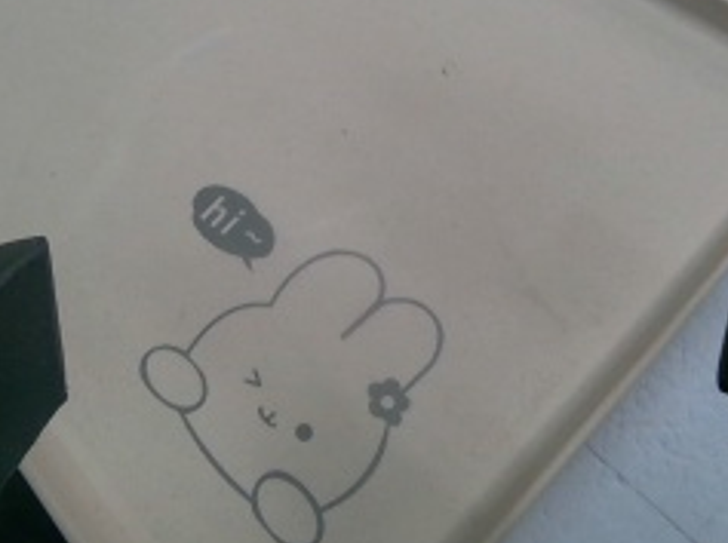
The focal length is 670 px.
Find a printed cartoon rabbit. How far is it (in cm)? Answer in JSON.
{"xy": [293, 406], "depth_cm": 17.9}
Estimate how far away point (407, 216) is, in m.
0.208
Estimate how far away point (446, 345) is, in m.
0.186
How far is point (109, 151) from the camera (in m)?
0.224
